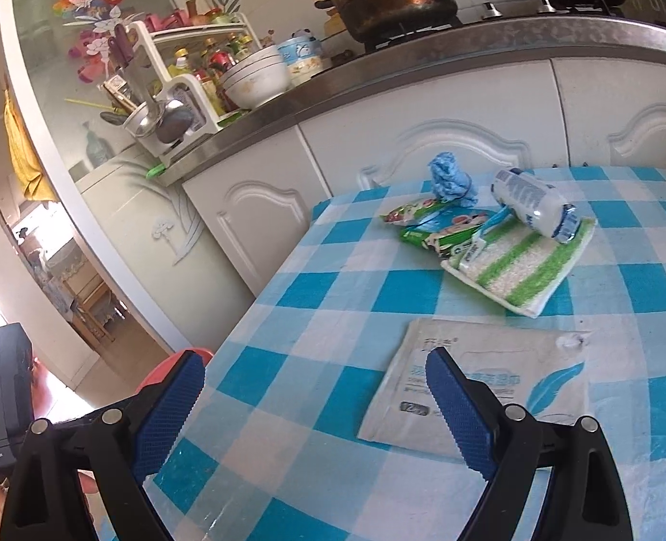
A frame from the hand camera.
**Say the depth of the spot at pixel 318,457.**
Around 6.4 in.

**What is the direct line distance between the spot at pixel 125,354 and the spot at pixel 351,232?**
Estimated: 85.1 in.

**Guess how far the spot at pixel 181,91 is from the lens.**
Roughly 19.0 in.

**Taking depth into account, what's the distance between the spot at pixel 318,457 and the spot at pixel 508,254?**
Just about 8.0 in.

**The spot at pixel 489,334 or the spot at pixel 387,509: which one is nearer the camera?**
The spot at pixel 387,509, by the look of it.

